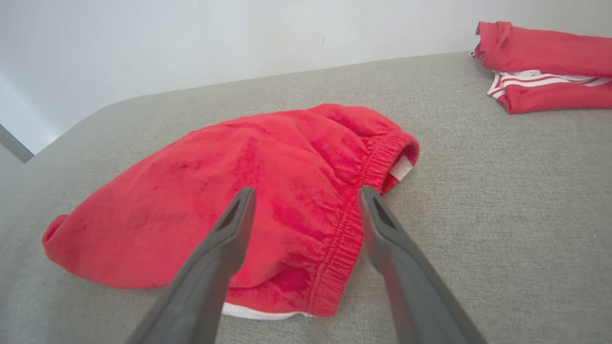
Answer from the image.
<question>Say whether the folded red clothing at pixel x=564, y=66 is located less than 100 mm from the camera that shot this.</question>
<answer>No</answer>
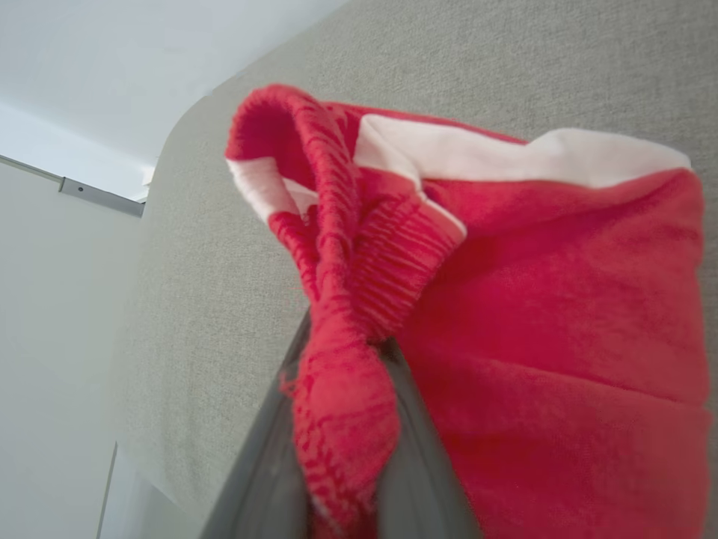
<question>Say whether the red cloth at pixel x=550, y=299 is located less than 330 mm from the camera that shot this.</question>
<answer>Yes</answer>
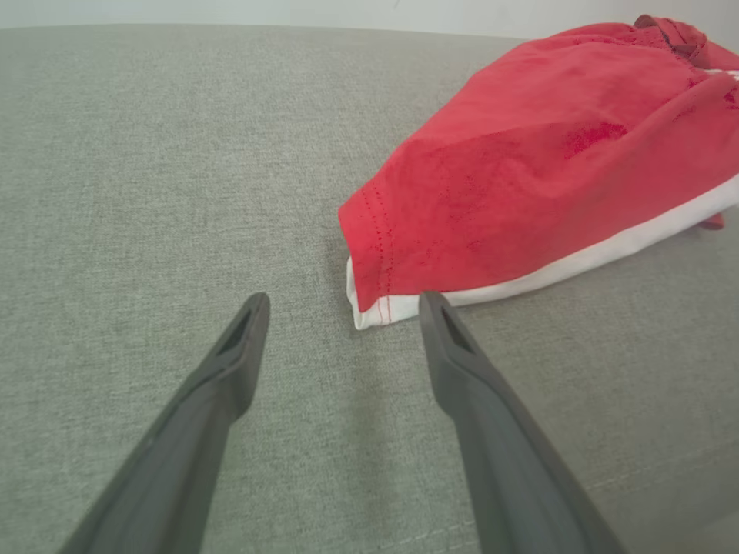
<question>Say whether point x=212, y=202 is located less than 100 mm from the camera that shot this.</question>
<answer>No</answer>
